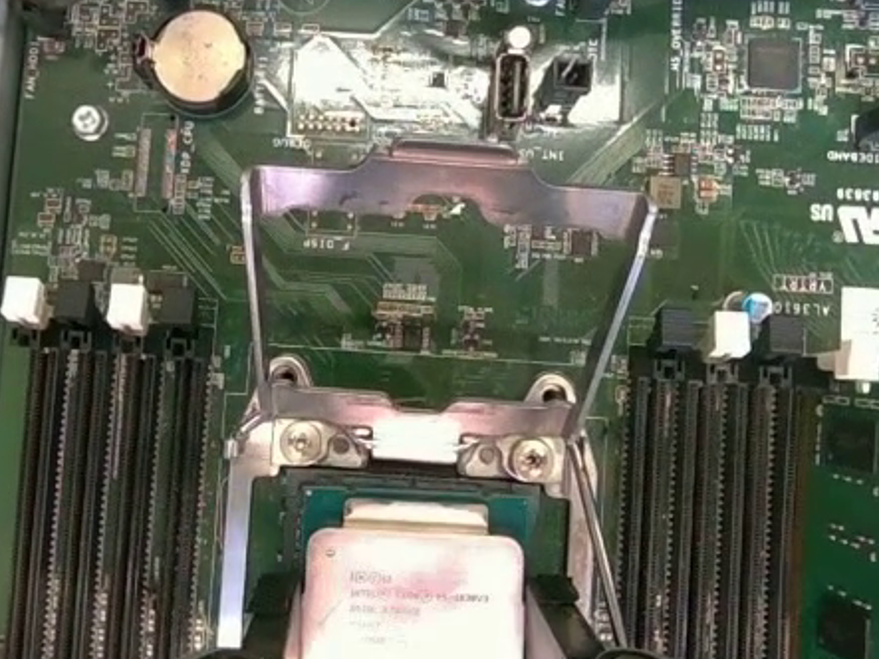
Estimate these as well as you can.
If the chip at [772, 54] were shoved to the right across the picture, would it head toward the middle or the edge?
the edge
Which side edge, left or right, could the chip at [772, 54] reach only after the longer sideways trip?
left
